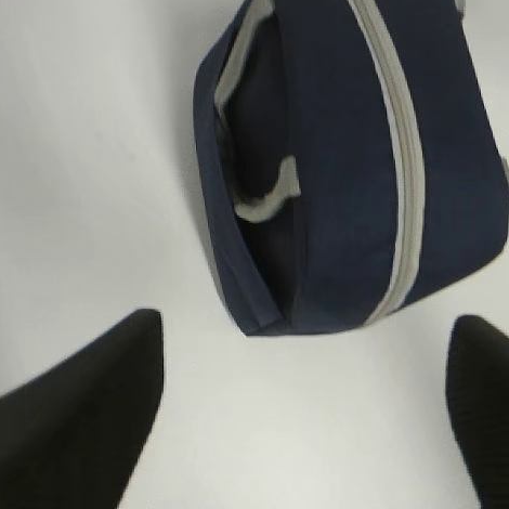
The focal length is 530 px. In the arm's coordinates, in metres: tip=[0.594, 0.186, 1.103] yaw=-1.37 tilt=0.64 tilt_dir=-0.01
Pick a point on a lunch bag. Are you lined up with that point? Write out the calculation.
Lunch bag: pixel (356, 162)
Going straight down, the gripper lands at: (241, 370)
Offset right in the image: about 0.042 m
Offset up in the image: about 0.099 m
Image right, in the arm's axes = (cos(yaw), sin(yaw)) = (cos(-1.37), sin(-1.37)) = (0.199, -0.980)
Image up, in the arm's axes = (-sin(yaw), cos(yaw)) = (0.980, 0.199)
Move = offset right * image right + offset up * image up = 0.042 * (0.199, -0.980) + 0.099 * (0.980, 0.199) = (0.105, -0.021) m
New position = tip + move = (0.594, 0.186) + (0.105, -0.021) = (0.699, 0.165) m
Length of the move = sqrt(0.105^2 + (-0.021)^2) = 0.107 m
Lined up (within 0.02 m)? 0.107 >= 0.02, so no
